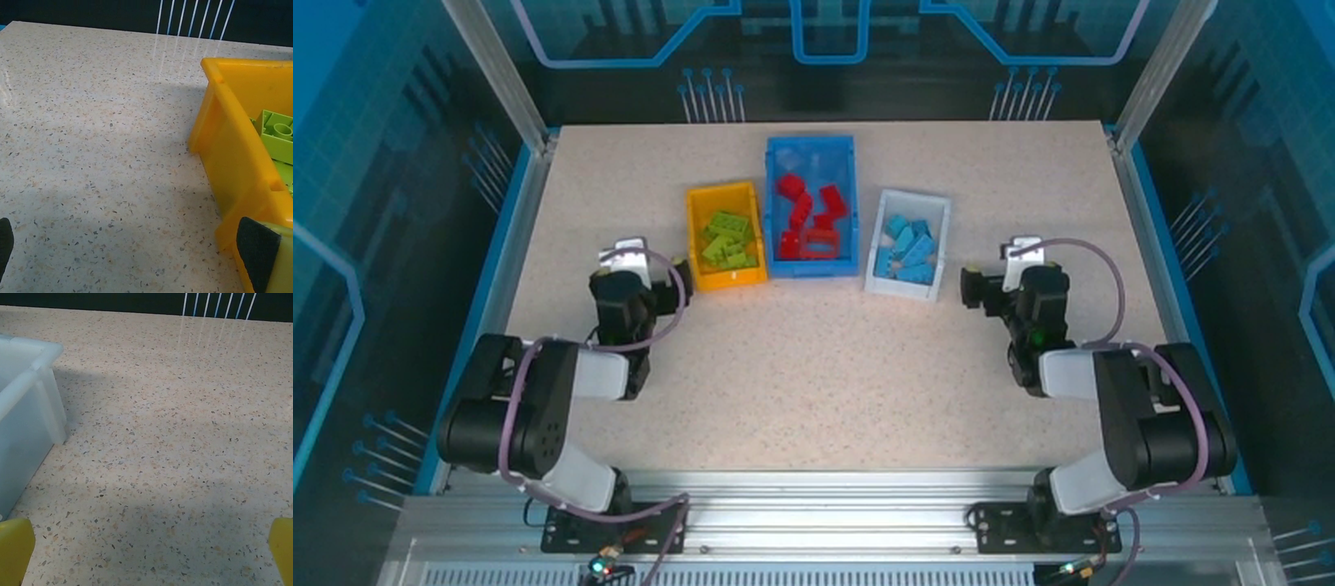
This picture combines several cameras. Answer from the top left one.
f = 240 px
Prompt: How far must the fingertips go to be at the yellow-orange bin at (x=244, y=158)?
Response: 3 in

